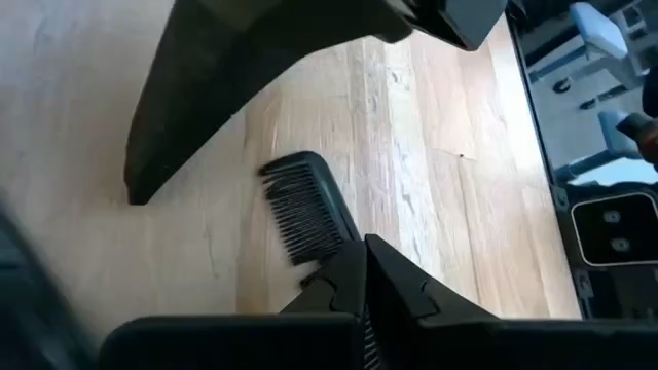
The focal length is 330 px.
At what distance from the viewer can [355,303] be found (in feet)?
0.207

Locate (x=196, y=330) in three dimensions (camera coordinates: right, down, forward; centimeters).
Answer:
(-1.4, 1.5, 3.6)

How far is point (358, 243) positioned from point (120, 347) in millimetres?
70

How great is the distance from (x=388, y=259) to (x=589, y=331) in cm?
5.2

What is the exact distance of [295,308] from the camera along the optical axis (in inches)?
2.43

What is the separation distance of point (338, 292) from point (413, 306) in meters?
0.015

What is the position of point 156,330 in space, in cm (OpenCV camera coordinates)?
(-1.9, 1.5, 3.6)

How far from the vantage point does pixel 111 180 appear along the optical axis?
114mm

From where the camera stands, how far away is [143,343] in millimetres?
36

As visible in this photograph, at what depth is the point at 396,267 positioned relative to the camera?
80 mm

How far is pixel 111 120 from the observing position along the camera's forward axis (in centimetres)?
11.9

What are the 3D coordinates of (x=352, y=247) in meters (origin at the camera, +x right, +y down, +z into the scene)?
(0.006, 0.017, 0.095)

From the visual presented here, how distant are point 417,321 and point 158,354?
0.041 metres

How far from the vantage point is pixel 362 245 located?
0.097 metres

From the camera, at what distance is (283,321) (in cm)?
3.6

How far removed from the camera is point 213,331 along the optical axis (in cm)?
3.6
